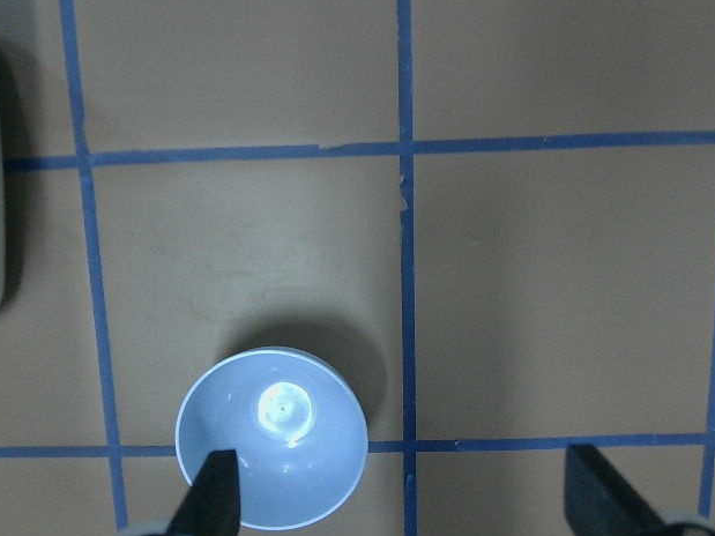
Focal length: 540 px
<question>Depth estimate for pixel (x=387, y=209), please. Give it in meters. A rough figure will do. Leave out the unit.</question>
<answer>0.40</answer>
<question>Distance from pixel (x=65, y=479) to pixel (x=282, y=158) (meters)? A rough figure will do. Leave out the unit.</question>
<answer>0.32</answer>
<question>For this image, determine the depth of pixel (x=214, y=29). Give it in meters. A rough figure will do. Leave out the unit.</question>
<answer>0.38</answer>
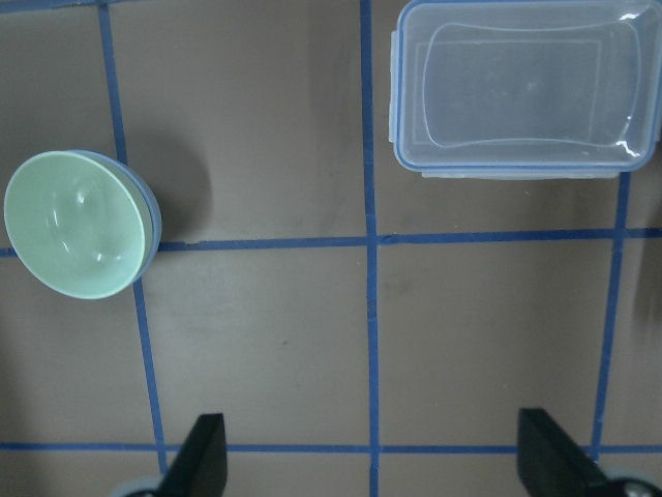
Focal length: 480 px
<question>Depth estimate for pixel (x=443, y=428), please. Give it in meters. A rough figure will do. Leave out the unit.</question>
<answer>0.52</answer>
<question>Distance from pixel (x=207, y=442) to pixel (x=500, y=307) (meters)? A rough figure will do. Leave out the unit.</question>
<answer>0.41</answer>
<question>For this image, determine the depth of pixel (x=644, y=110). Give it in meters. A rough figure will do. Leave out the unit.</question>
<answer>0.36</answer>
